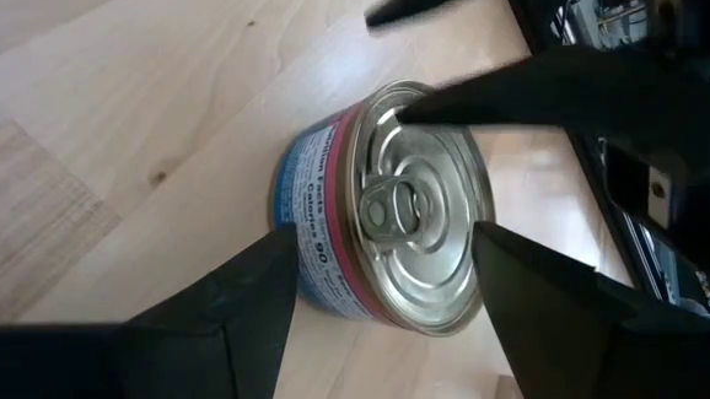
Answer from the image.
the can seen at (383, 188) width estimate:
8.7 cm.
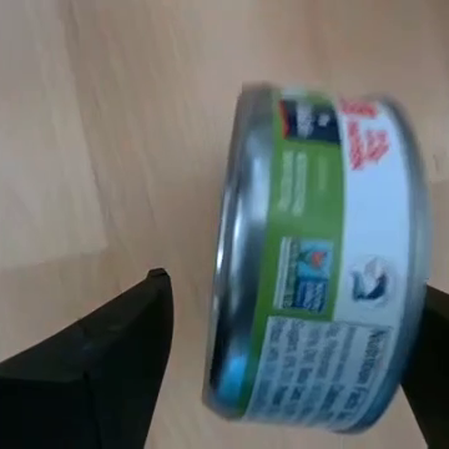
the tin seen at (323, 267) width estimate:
3.8 cm.
